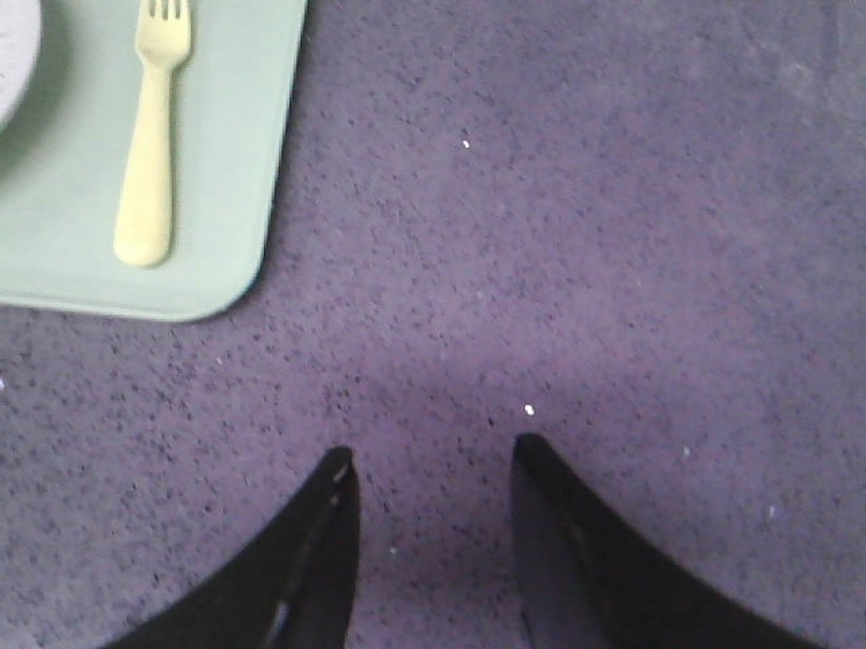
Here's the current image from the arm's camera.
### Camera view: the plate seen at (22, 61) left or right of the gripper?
left

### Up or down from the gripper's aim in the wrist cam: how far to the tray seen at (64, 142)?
up: 3.4 centimeters

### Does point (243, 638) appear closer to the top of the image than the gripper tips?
no

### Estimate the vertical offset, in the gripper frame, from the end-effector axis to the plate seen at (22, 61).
up: 6.9 centimeters

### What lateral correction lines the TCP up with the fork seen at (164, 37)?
left: 13.6 centimeters

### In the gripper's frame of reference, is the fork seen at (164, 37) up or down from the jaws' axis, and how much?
up: 8.0 centimeters

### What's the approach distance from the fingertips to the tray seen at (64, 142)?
21.5 centimeters

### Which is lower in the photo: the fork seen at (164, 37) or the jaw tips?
the jaw tips

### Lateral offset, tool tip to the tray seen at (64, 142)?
left: 17.1 centimeters

